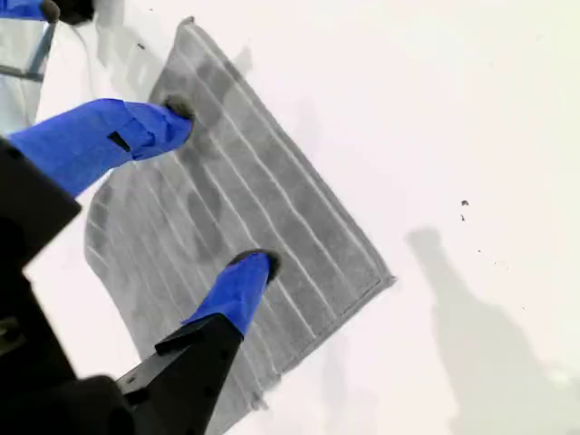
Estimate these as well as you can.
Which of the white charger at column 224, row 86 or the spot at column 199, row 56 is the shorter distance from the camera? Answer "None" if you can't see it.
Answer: None
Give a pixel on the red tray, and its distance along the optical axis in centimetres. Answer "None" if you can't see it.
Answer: None
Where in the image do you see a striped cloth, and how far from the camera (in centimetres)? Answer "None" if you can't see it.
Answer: column 298, row 227, 30.9 cm
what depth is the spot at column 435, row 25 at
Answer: 24.4 cm
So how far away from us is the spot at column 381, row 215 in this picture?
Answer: 26.7 cm
